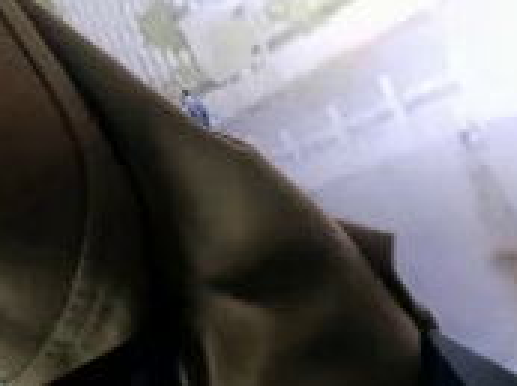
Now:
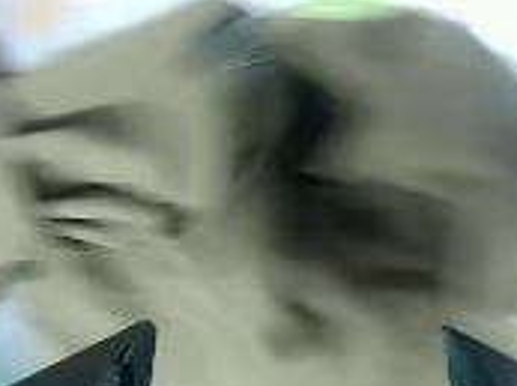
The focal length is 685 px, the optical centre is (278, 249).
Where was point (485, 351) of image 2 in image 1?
on the gripper
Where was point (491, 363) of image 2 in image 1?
on the gripper
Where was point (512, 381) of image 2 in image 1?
on the gripper
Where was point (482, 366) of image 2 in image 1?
on the gripper
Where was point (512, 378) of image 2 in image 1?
on the gripper
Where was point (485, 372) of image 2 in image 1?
on the gripper
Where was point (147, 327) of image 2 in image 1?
on the gripper
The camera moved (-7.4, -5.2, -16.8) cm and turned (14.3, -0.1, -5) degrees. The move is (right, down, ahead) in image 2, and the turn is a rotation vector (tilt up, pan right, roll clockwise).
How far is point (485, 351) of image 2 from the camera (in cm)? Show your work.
Same point in image 1: it moves with the camera, so can't triangulate
Estimated depth ≈ 14.8 cm
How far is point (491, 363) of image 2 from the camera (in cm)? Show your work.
Same point in image 1: it moves with the camera, so can't triangulate
Estimated depth ≈ 14.0 cm
